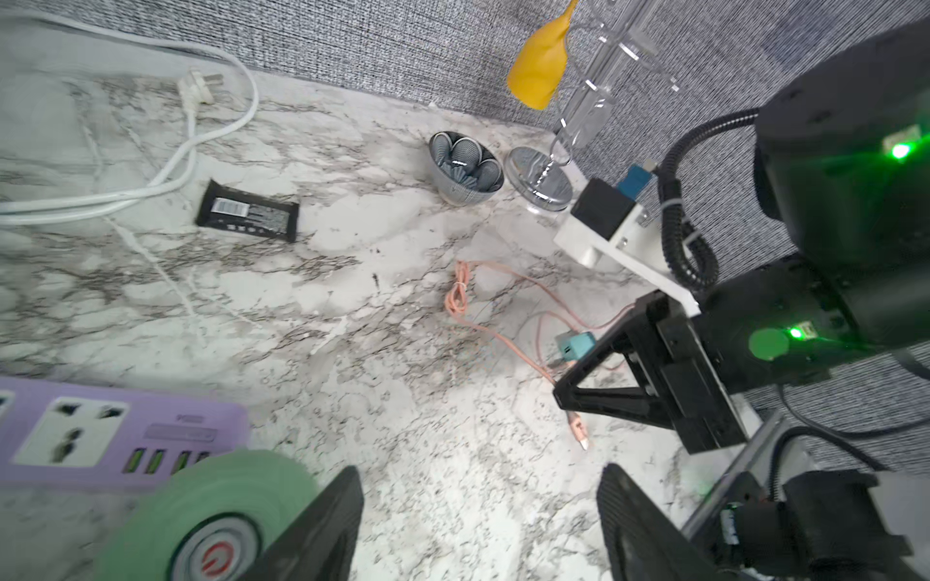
<question>Q: lateral offset of the purple power strip @ column 100, row 432 from the end effector's fingertips. A rough figure will do. Tell me briefly.</question>
<answer>It's 21 cm to the left.</answer>
<question>side-to-side offset of the small connector @ column 579, row 432 from fingertips
A rough figure will do. Tell me briefly.</question>
<answer>Best guess: 11 cm to the right.</answer>
<question>Compute the lateral displacement of the mint-green meat grinder @ column 210, row 517 from the center of the fingertips. A rough figure will do. Tell me briefly.</question>
<answer>From here, 10 cm to the left.</answer>
<question>Teleop check: in the wrist view, should I jog up or down to line up with the mint-green meat grinder @ column 210, row 517, and how far? A rough figure will do. Tell me briefly.</question>
<answer>Around 4 cm down, I think.</answer>
<question>gripper pushed 5 cm where it points... still short of the purple power strip @ column 100, row 432? (Y/N)</question>
<answer>Y</answer>
